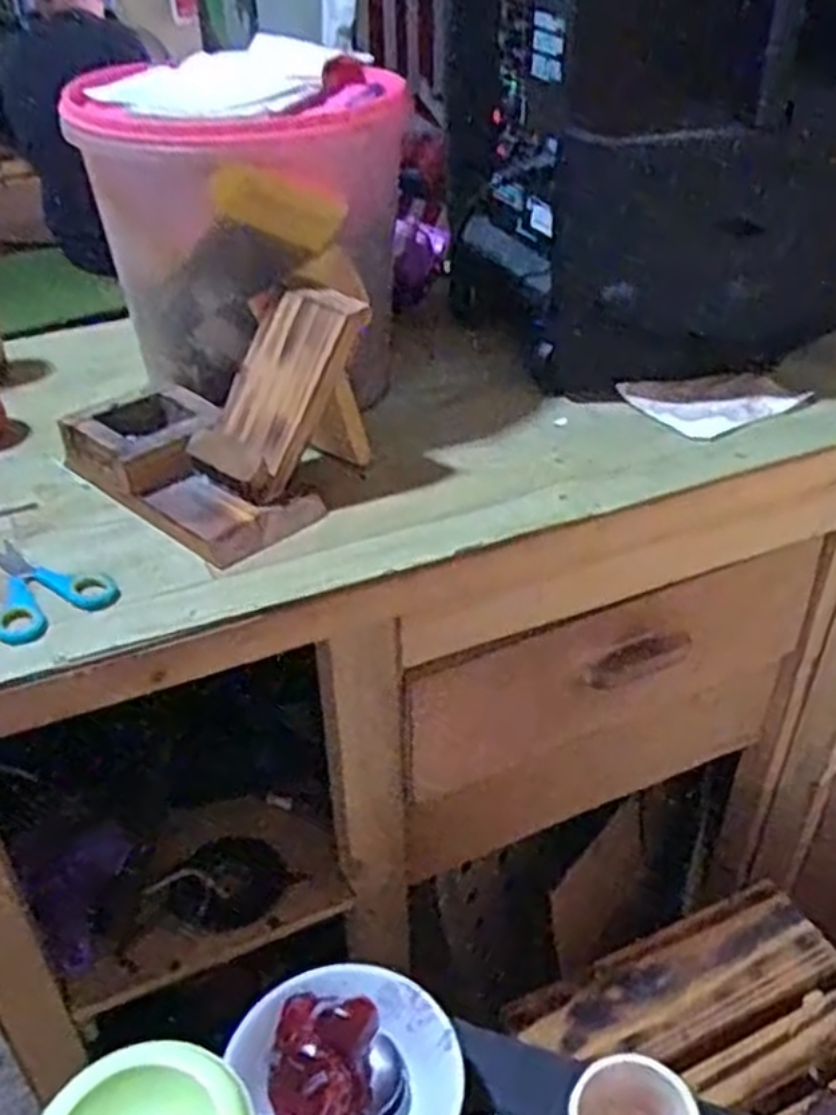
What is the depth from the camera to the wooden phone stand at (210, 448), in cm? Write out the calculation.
Edge pixels: (72, 472), (367, 303)
Physical size across the line of sight ≈ 24.6 cm
Size in the image = √((367 - 72)² + (472 - 303)²) = 340 px
Focal length ≈ 980 px
Depth = focal length × physical size / size in the image = 980 × 24.6 / 340 = 70.9 cm
